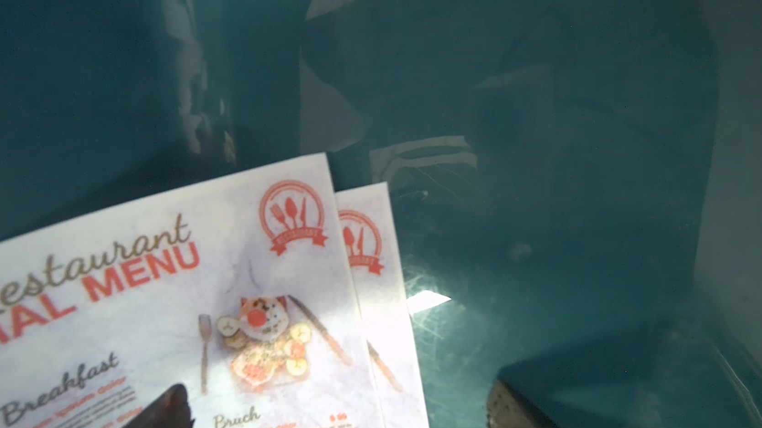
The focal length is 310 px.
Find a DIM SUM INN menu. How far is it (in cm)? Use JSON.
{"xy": [365, 206], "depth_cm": 9.2}
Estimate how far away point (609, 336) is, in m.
0.077
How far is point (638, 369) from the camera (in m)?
0.076
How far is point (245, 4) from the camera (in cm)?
8.8
